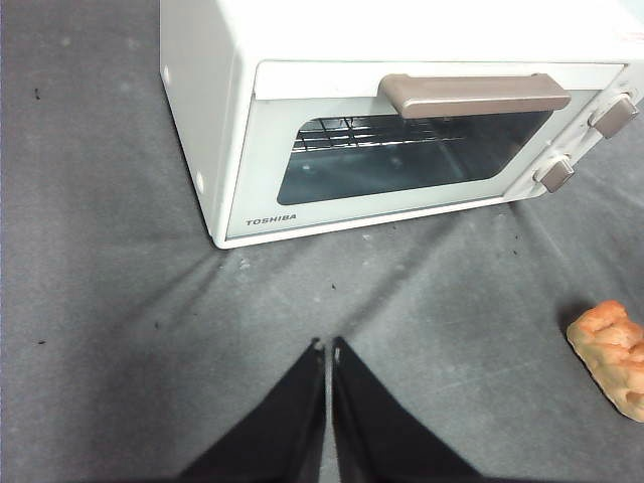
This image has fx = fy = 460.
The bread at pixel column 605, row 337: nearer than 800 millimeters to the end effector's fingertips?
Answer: yes
